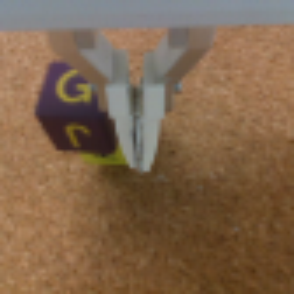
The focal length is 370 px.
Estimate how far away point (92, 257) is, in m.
0.211
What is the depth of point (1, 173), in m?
0.243
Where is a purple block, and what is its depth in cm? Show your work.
Pixel: (68, 110)
Opposite edges: (47, 74), (92, 149)
Span in pixels = √((92 - 47)² + (149 - 74)²) = 87 px
True span ≈ 4.5 cm
Depth = focal length · true span / span in pixels = 370 · 4.5 / 87 = 19.1 cm
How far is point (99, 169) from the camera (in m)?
0.240
